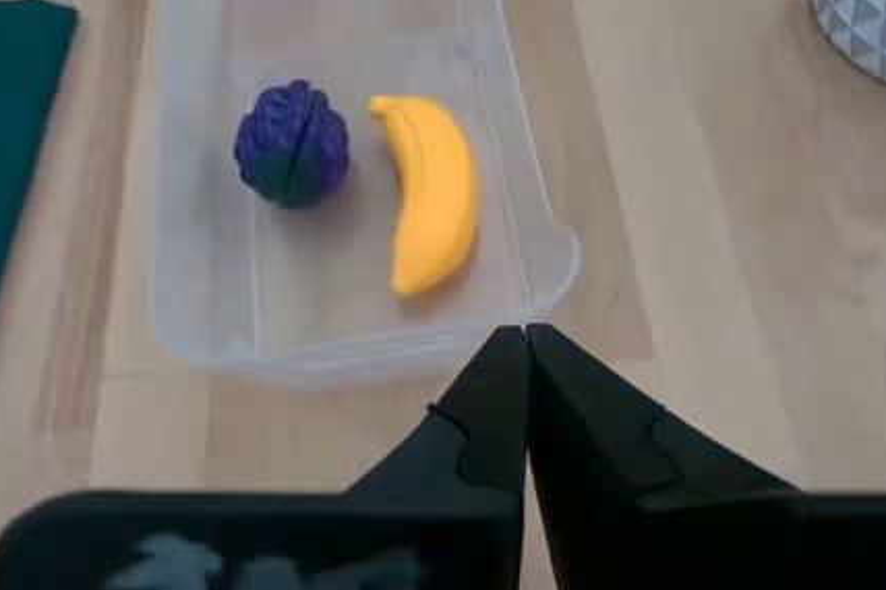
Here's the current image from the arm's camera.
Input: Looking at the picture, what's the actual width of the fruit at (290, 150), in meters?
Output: The fruit at (290, 150): about 0.04 m.
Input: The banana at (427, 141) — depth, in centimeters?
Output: About 28 cm from the camera.
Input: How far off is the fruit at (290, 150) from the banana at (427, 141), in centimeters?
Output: 6 cm
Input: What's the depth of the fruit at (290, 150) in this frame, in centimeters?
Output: I'd say 27 cm.
